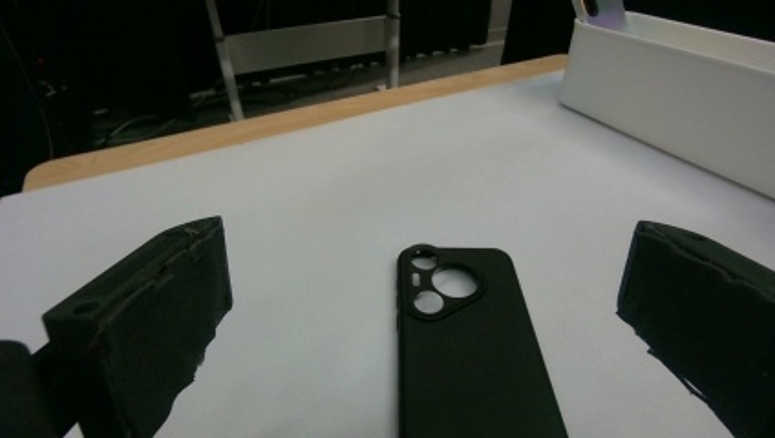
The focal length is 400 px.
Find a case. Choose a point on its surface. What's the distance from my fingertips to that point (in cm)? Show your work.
Where the fingertips would meet: pixel (421, 245), depth ≈ 11.4 cm
Case: pixel (470, 347), depth ≈ 21.4 cm
Ahead = object depth − fingertip depth = 21.4 − 11.4 = 10.0 cm
Right of the fingertips ≈ 3.5 cm
Down from the fingertips ≈ 6.2 cm
Total distance = √(ahead² + right² + down²) = √(10.0² + 3.5² + 6.2²) = 12.3 cm
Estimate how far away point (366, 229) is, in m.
0.304
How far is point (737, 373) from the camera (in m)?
0.067
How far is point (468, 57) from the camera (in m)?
2.546
